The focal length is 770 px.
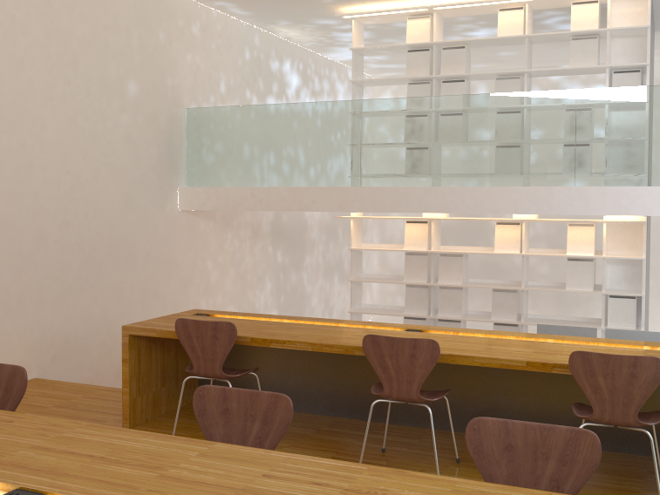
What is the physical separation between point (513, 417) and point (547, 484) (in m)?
2.18

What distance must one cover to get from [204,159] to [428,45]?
250 centimetres

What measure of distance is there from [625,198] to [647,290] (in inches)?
96.5

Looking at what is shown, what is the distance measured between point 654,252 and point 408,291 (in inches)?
184

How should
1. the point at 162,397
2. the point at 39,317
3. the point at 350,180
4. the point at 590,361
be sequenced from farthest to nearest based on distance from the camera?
the point at 350,180, the point at 39,317, the point at 162,397, the point at 590,361

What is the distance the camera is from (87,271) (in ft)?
20.7

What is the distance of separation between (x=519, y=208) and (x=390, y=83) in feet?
8.09

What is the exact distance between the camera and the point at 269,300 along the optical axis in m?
9.24

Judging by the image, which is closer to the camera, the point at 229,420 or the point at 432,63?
the point at 229,420

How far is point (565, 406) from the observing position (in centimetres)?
426

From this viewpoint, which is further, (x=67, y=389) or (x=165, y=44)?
(x=165, y=44)

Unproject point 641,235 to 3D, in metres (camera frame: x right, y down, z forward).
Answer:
(2.91, -0.11, 7.21)

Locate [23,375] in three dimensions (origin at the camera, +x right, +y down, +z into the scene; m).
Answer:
(-1.18, 0.49, 3.00)

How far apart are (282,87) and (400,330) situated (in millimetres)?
5524

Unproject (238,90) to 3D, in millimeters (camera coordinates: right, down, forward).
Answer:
(-1000, -1720, 8416)

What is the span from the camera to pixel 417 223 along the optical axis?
7.85 meters

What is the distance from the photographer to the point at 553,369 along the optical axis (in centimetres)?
356

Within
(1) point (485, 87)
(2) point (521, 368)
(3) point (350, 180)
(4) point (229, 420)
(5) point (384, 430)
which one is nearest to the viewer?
(4) point (229, 420)

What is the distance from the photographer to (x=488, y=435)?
2.33 m

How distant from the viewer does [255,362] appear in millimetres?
5024

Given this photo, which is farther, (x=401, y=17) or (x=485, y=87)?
(x=485, y=87)

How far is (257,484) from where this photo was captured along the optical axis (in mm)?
2037

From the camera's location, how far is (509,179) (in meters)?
6.29
